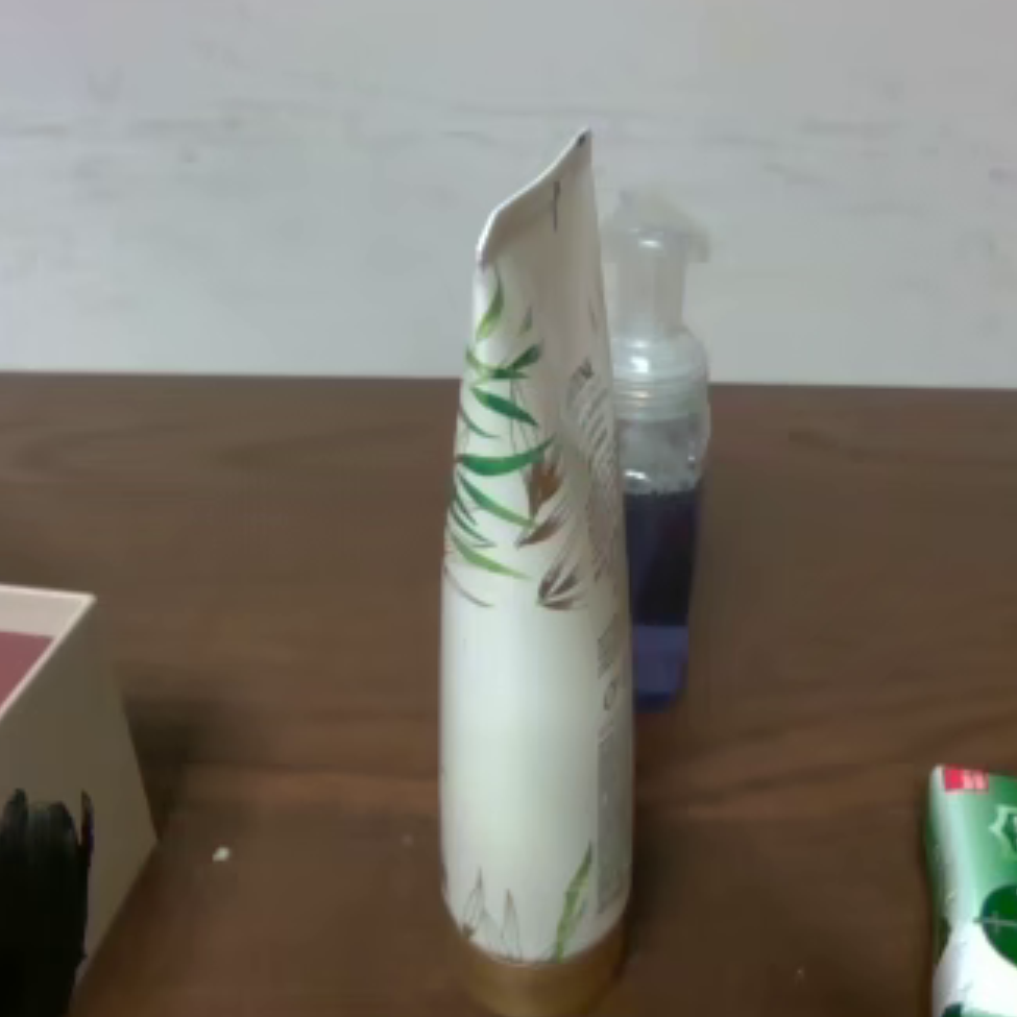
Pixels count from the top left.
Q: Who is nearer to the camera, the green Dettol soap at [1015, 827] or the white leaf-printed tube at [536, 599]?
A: The white leaf-printed tube
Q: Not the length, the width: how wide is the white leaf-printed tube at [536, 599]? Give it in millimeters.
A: 37 mm
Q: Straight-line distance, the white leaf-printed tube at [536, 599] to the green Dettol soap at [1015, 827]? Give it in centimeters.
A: 17.7 cm
